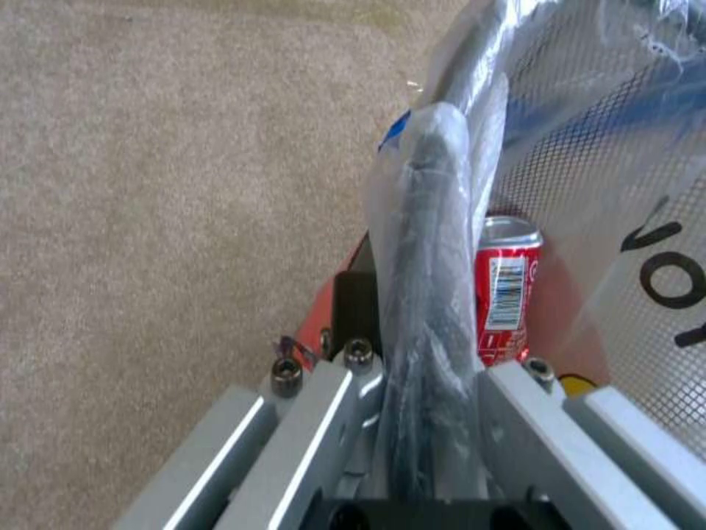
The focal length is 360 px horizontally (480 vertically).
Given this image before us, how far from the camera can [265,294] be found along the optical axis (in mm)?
373

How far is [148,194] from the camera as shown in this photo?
15.13 inches

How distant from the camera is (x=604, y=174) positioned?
0.612ft

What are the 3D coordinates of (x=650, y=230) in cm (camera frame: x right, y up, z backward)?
(15.1, 1.3, -18.0)

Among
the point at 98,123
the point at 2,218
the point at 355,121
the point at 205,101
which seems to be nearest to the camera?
the point at 2,218

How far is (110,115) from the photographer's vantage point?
411mm

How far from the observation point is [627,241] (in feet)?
0.612

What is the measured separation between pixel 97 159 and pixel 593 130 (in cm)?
45.0

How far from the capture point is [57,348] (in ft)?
1.010

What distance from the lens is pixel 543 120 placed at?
18.5 centimetres

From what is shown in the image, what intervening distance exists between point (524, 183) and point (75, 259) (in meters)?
0.388

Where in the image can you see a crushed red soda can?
(507, 290)

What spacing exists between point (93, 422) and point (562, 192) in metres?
0.367

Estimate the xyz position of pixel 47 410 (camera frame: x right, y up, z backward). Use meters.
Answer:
(-0.249, -0.089, -0.289)

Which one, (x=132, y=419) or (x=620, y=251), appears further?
(x=132, y=419)

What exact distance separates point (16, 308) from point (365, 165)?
0.375m

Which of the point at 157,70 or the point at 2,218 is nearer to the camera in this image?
the point at 2,218

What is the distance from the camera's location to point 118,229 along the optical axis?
361mm
